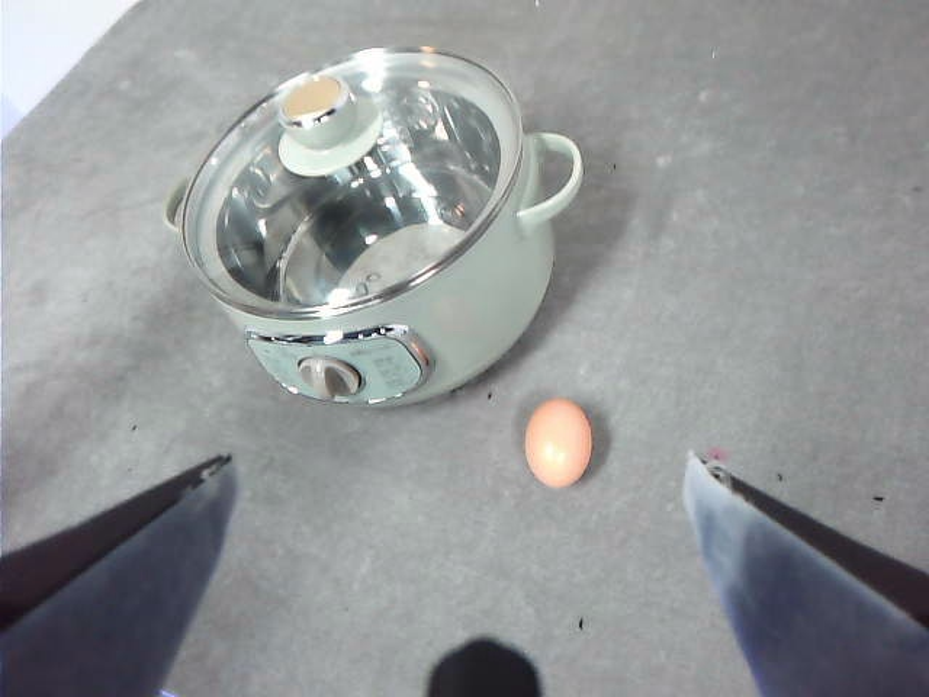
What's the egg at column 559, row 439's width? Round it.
Looks like 4 cm.
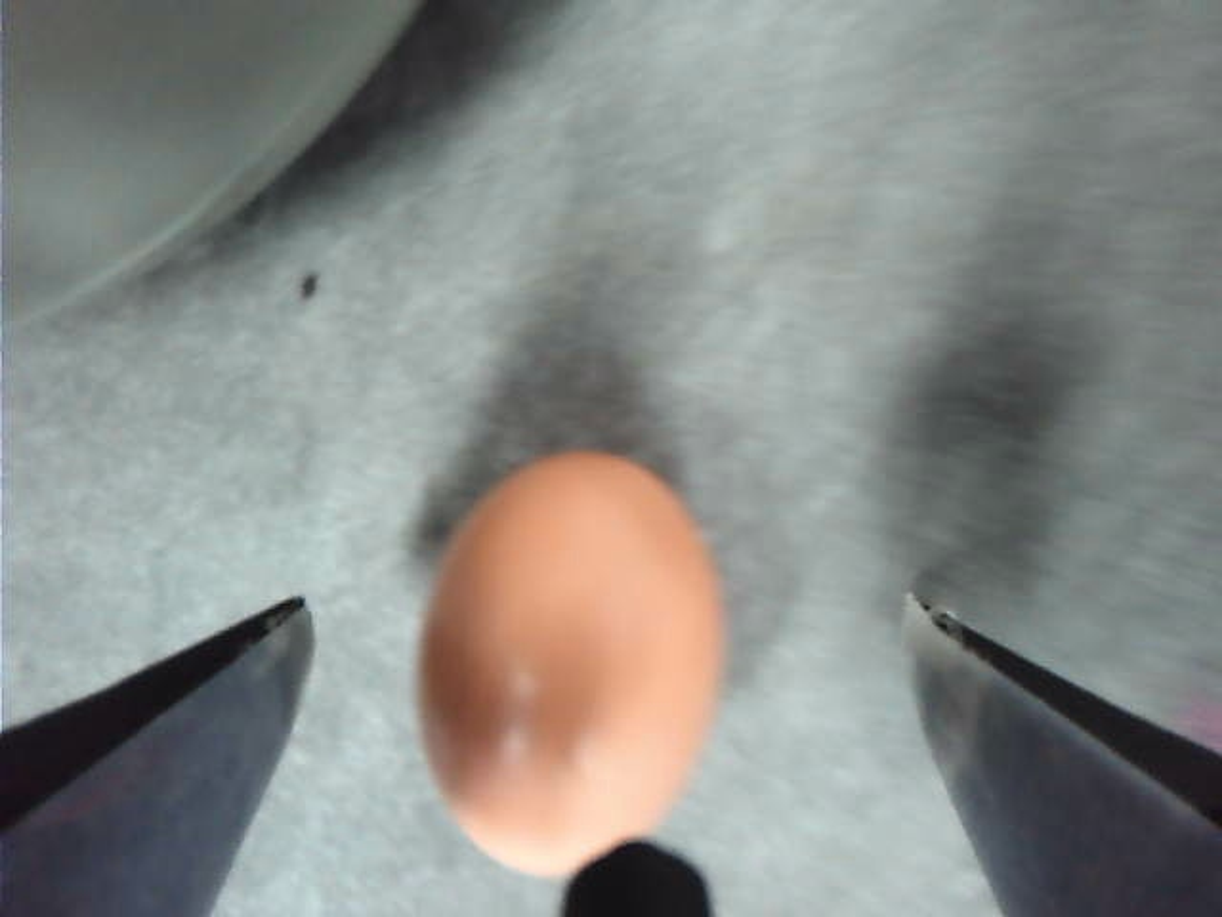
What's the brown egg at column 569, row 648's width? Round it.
Looks like 4 cm.
